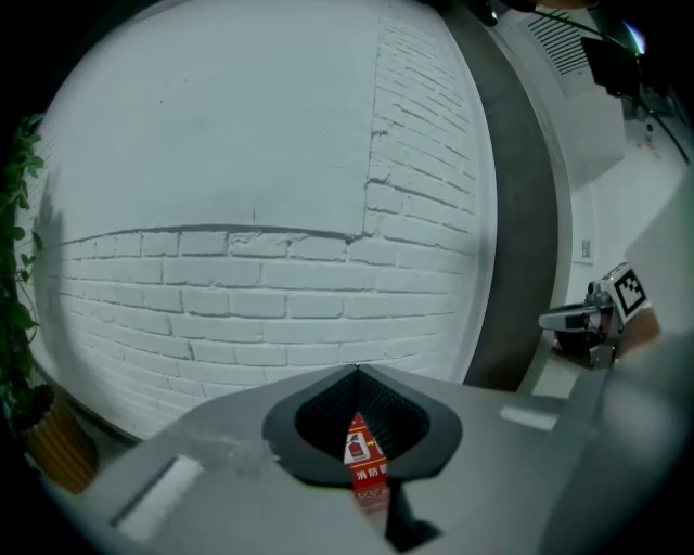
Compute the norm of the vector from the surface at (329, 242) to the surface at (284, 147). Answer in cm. 21.7 centimeters
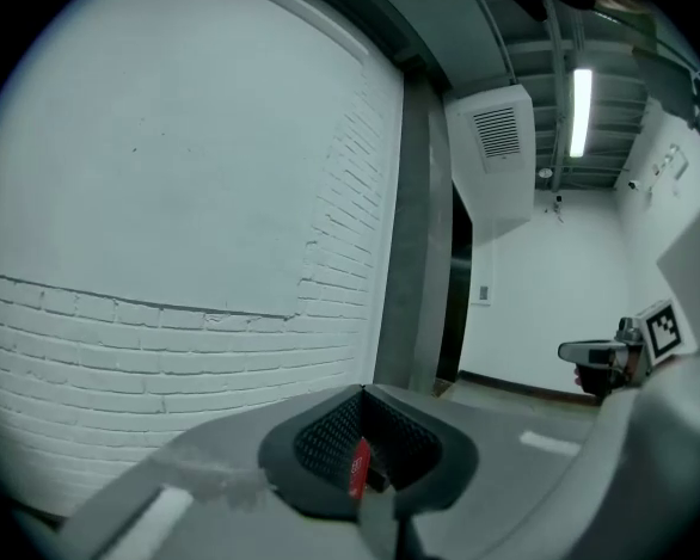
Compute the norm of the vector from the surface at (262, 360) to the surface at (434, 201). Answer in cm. 101.3 centimeters
